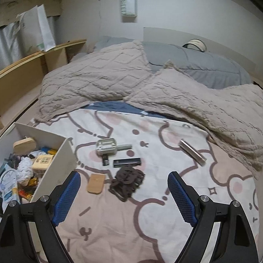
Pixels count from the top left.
Q: What distance is pixel (220, 183) from the camera at? [inches] Answer in JSON.
A: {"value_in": 10.9}
Q: Find the distance between the box at (56, 162) and the camera. [inches] Answer in JSON.
A: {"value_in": 9.2}
Q: How far is the patterned bedsheet at (144, 223) from where the picture was taken? [inches] Answer in JSON.
A: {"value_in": 8.8}
